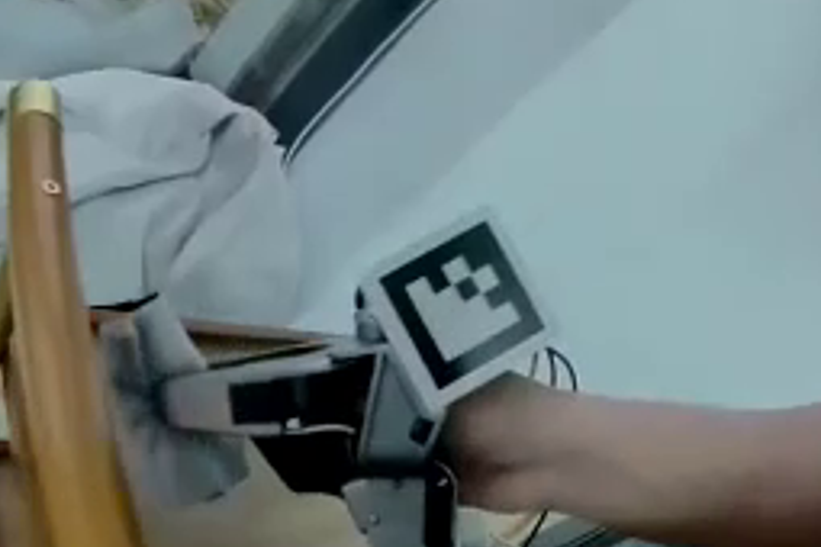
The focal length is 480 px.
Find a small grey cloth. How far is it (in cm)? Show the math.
Position in the image: (172, 468)
Opposite edges: (115, 319), (206, 501)
Size in the image = √((206 - 115)² + (501 - 319)²) = 203 px
True size ≈ 10.5 cm
Depth = focal length · true size / size in the image = 480 · 10.5 / 203 = 24.8 cm
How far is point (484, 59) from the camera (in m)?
0.610
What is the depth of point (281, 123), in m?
0.803
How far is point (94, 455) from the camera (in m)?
0.143
